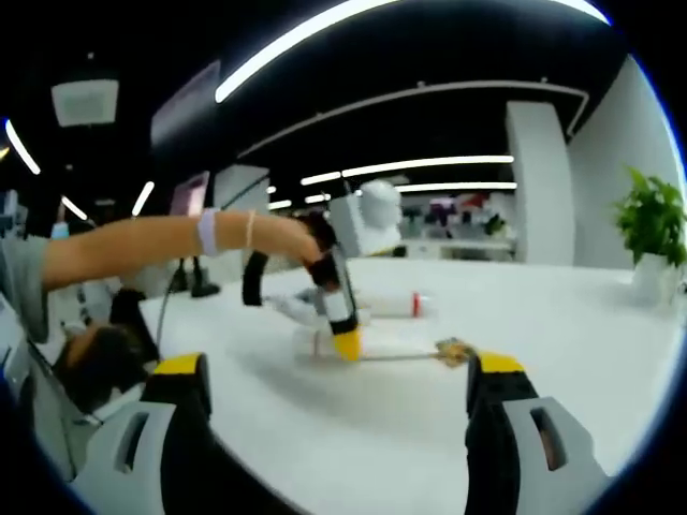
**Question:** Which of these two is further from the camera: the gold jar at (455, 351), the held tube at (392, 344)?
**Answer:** The held tube.

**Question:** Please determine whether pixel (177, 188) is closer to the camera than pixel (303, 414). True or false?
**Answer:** False.

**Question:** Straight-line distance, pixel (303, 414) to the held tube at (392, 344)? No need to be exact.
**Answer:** 170 mm.

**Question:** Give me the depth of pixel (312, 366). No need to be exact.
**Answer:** 256 mm.

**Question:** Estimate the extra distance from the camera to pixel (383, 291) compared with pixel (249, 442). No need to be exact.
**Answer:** 464 mm.

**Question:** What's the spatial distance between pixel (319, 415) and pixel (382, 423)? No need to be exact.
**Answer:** 57 mm.

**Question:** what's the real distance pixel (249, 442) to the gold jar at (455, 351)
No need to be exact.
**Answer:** 261 mm.

